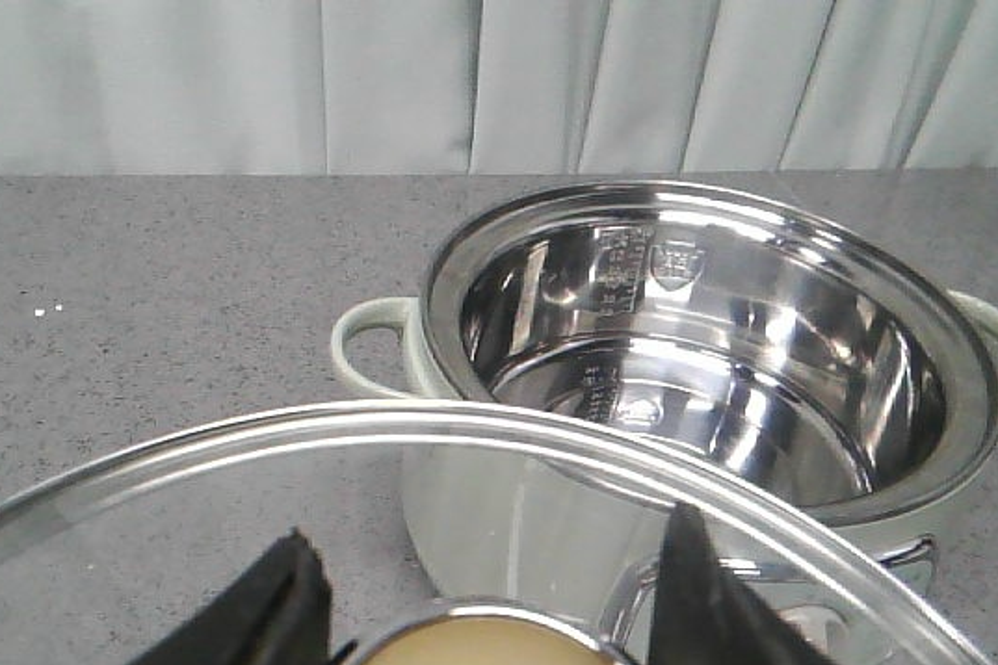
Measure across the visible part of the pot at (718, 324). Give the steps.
True span ≈ 22.9 cm
Edge pixels: (439, 253), (991, 447)
Apparent span = √((991 − 439)² + (447 − 253)²) = 585 px
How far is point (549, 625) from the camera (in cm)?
10.6
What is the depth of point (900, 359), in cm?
40.0
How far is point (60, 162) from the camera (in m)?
0.69
